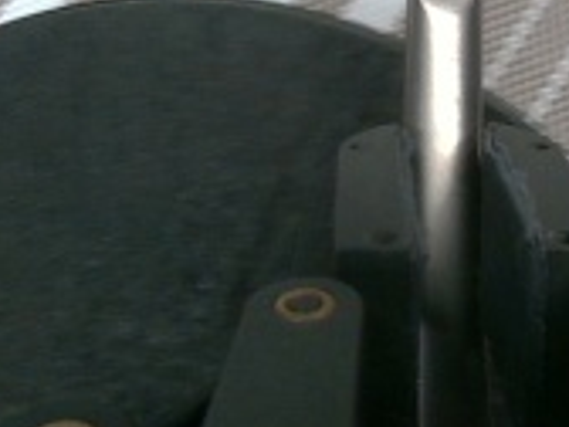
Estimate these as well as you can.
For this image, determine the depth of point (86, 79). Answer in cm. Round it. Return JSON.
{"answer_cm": 15}
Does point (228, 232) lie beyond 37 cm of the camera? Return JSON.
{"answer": false}
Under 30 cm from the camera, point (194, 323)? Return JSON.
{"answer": true}
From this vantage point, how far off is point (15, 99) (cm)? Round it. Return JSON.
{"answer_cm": 15}
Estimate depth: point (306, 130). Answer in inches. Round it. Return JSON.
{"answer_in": 6}
